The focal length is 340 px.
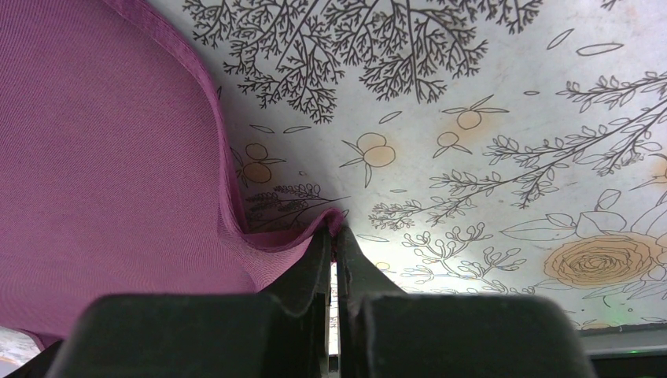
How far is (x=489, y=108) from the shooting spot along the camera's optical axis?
96 mm

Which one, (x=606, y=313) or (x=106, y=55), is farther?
(x=606, y=313)

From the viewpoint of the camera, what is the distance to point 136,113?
0.397 ft

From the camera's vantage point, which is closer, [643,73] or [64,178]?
[643,73]

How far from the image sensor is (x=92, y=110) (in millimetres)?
124

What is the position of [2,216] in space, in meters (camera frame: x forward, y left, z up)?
(0.187, 0.186, -0.013)

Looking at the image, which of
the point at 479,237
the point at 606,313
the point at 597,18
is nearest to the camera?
the point at 597,18

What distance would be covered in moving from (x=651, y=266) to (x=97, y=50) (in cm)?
21.7

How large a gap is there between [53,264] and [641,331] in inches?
13.73

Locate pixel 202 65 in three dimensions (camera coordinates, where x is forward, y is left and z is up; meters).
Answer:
(0.099, 0.039, 0.037)

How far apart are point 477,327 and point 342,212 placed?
10.9cm

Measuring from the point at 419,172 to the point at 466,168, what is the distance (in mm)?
15

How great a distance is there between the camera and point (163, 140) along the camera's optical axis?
128 millimetres

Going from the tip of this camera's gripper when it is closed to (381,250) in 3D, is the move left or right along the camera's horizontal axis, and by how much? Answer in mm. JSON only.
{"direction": "right", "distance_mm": 21}

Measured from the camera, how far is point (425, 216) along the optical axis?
5.29 inches

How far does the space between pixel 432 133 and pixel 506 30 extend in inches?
1.34

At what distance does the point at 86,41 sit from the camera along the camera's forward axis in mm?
103

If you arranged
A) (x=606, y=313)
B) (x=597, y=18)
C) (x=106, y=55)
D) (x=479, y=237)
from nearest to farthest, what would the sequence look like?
(x=597, y=18)
(x=106, y=55)
(x=479, y=237)
(x=606, y=313)

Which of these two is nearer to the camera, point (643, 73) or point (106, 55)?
point (643, 73)

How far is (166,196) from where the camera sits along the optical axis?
152mm

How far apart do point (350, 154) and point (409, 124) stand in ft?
0.076

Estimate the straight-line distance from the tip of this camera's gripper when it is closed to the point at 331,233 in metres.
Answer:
0.010

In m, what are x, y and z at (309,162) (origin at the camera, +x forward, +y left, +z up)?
(0.123, 0.010, 0.011)

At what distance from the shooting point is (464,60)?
8.8 cm

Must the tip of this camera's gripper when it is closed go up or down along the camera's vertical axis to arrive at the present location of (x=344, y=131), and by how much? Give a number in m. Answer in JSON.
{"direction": "up", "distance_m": 0.038}

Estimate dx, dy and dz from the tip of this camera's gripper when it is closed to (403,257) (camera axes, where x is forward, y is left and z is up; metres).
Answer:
(0.008, -0.032, -0.011)

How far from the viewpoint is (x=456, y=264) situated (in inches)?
6.12
